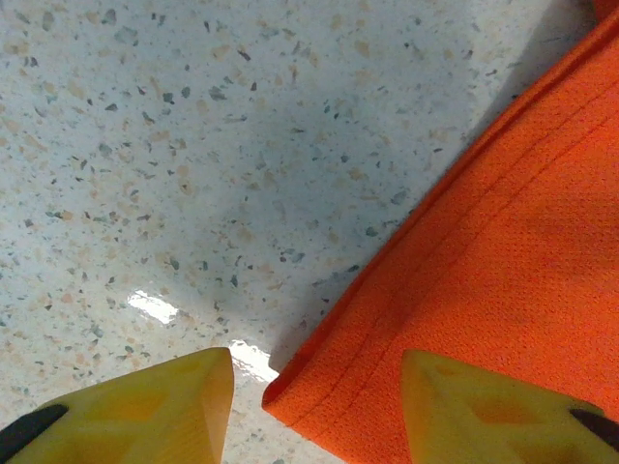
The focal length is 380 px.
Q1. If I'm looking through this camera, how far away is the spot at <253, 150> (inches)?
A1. 3.8

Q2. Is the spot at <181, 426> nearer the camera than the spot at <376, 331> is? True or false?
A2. true

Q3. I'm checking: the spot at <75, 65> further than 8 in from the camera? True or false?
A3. false

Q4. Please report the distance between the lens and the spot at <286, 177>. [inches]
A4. 3.9

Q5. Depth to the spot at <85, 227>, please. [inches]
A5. 4.0

